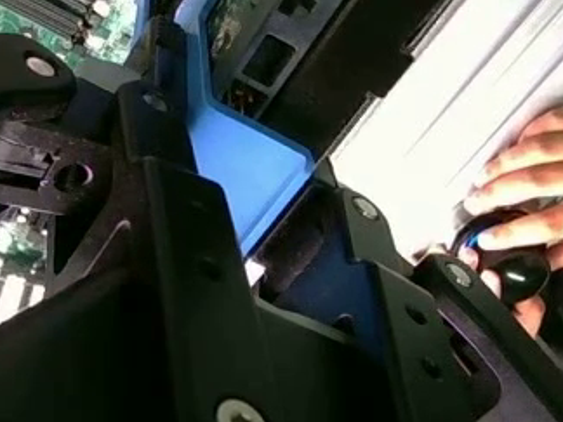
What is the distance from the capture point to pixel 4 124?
0.315 ft

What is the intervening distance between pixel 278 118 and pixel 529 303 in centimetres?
43.1

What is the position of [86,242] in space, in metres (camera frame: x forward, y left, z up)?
(0.103, 0.030, -0.005)

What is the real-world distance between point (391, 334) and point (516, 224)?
0.399 m

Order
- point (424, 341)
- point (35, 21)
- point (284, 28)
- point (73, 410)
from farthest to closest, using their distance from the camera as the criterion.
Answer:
point (35, 21)
point (284, 28)
point (424, 341)
point (73, 410)

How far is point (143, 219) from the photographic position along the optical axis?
0.285 ft

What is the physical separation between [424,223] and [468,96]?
10.2 centimetres

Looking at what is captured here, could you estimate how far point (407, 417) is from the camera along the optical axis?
0.082 meters

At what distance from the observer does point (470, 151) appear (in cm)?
48.8

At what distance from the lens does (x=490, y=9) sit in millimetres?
430

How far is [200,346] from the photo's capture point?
7.2cm

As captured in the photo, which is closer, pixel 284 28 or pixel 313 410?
pixel 313 410

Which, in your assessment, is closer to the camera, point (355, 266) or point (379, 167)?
point (355, 266)

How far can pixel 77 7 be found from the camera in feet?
1.215

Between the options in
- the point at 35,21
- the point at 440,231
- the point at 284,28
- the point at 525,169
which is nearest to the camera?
the point at 284,28

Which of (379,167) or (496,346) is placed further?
(379,167)

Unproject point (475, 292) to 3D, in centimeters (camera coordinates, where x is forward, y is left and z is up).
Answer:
(12.5, -3.2, -1.3)

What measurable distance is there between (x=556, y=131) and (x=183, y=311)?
43.3cm

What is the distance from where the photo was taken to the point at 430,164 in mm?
490

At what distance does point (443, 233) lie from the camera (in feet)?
1.713

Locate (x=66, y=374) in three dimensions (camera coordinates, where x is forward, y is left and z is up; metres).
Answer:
(0.069, 0.022, -0.017)

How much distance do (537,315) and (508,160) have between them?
127 mm

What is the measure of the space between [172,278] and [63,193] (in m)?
0.038
